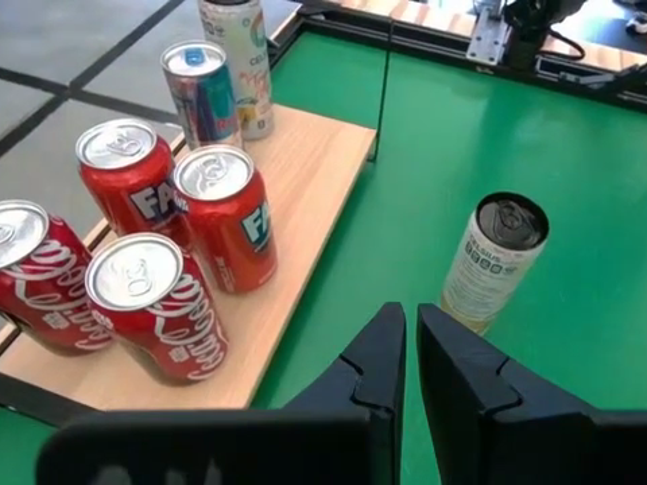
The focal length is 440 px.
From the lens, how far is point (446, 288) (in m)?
0.380

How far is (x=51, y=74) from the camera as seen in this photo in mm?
2053

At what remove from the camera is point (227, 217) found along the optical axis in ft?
1.005

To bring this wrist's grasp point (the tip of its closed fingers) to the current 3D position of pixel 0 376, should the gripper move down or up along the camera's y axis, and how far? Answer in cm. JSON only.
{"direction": "down", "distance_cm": 4.2}

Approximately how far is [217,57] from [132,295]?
0.728ft

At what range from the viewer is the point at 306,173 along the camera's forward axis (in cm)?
49.2

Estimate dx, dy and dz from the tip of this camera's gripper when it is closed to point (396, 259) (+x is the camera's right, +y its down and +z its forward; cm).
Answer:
(5.9, -0.2, 36.5)

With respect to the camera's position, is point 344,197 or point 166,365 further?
point 344,197

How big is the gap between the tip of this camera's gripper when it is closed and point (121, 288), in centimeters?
20.1

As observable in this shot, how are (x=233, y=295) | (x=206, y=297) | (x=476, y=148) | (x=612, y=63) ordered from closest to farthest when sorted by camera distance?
(x=206, y=297) < (x=233, y=295) < (x=476, y=148) < (x=612, y=63)

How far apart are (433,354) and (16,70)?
2529 millimetres

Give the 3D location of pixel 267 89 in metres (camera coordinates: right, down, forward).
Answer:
(-0.059, -0.164, 0.479)

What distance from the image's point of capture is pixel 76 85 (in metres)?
2.003

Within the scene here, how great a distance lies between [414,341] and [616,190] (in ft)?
1.887

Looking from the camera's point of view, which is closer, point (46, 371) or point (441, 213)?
point (46, 371)

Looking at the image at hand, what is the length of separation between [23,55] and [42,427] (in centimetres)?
233.2

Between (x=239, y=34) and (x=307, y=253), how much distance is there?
0.211 m

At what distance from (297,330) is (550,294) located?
0.268m

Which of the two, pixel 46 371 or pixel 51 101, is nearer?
pixel 46 371

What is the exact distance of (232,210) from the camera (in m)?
0.305

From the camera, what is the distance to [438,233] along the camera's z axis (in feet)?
1.617

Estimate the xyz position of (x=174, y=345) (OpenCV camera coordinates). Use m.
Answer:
(-0.092, 0.065, 0.283)

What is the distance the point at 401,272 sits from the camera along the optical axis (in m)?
0.461

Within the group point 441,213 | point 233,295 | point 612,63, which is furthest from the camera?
point 612,63

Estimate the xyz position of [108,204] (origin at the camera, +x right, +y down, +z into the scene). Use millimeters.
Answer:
(-156, -28, 335)

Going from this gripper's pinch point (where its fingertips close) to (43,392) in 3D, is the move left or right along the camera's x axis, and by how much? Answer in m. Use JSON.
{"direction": "left", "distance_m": 0.147}

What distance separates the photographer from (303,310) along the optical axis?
0.437 metres
